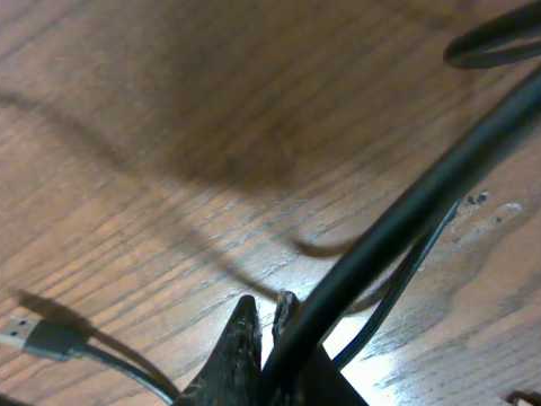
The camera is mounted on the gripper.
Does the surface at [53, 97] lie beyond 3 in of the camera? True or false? True
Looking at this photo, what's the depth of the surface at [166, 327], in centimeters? 15.6 cm, roughly.
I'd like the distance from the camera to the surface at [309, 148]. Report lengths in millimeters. That's 141 mm.
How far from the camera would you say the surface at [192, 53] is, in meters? Roughly 0.138 m from the viewpoint.
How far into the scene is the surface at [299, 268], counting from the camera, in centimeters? 14.8 cm, roughly.
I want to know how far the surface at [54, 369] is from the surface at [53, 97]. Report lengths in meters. Roughly 0.120 m in a straight line.
